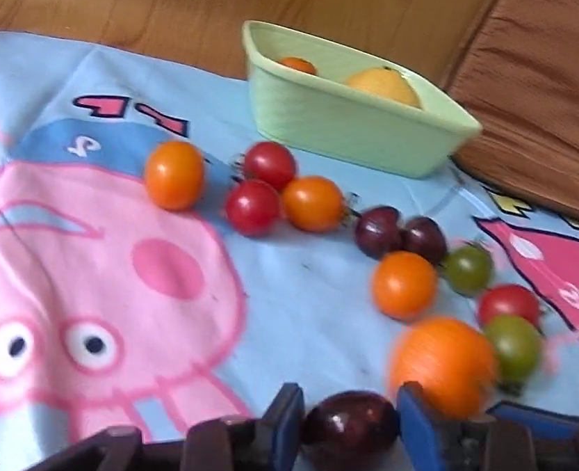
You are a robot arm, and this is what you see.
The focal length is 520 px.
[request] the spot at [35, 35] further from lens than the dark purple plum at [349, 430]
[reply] Yes.
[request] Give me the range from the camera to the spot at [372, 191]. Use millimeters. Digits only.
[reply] 320
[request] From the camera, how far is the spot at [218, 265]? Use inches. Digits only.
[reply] 8.5
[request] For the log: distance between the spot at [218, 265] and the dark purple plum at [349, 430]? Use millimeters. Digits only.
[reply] 103
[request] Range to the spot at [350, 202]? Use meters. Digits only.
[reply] 0.299
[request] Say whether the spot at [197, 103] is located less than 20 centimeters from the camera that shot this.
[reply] No.
